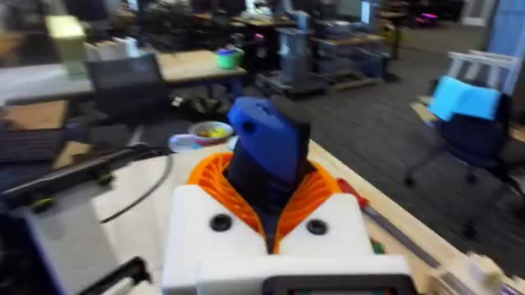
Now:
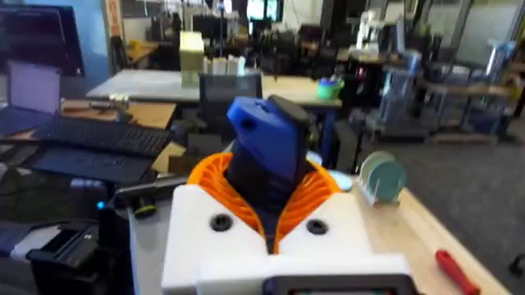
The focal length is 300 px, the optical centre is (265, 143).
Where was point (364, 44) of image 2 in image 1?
[257, 9]
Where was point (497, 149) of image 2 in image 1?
[384, 88]
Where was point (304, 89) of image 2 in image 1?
[206, 62]
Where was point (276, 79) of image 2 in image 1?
[173, 55]
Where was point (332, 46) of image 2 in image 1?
[226, 14]
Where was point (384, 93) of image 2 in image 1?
[282, 54]
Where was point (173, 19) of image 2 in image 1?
[37, 2]
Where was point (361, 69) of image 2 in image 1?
[257, 33]
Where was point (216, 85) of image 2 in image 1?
[108, 72]
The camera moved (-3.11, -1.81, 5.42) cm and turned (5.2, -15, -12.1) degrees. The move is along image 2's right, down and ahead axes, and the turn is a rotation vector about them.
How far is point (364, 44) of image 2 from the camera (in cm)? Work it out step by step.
Same point in image 1: (257, 9)
Lens distortion: small
Without the rotation = (257, 9) rotated by (-5.2, 15, 12.1) degrees = (361, 46)
Parallax in x = 361 - 364 = -3 px, too small to triangulate
Estimated depth ≈ 475.1 cm
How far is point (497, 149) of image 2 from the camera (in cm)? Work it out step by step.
Same point in image 1: (384, 88)
Lens distortion: small
Without the rotation = (384, 88) rotated by (-5.2, 15, 12.1) degrees = (494, 148)
Parallax in x = 494 - 497 = -3 px, too small to triangulate
Estimated depth ≈ 402.5 cm
